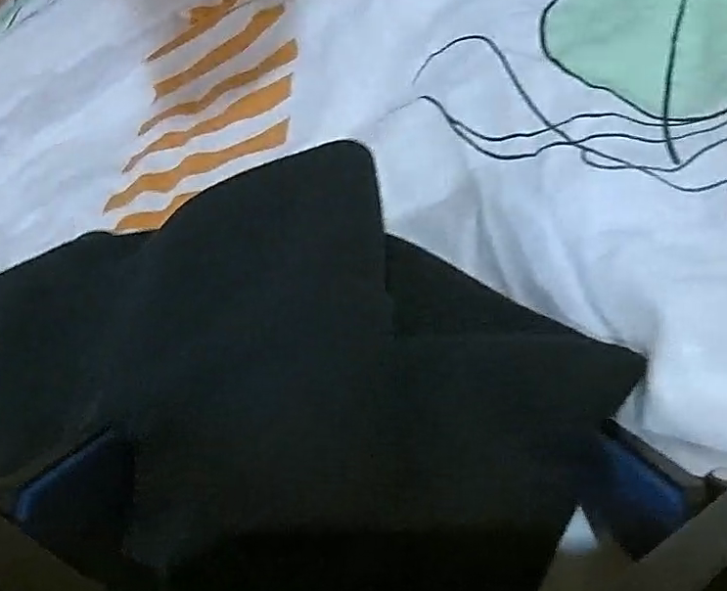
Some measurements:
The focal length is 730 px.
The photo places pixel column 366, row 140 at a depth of two hundred thirty-three millimetres.
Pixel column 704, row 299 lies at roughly one hundred twenty-five millimetres from the camera.
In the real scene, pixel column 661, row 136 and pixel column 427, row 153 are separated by seventy-one millimetres, point to point.
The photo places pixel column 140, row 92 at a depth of three hundred eighty-six millimetres.
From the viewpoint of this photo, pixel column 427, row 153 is two hundred eleven millimetres away.
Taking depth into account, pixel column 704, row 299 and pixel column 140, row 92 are three hundred forty-three millimetres apart.
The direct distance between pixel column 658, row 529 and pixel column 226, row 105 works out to two hundred seventy-four millimetres.
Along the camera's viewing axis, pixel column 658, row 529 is ninety-two millimetres out.
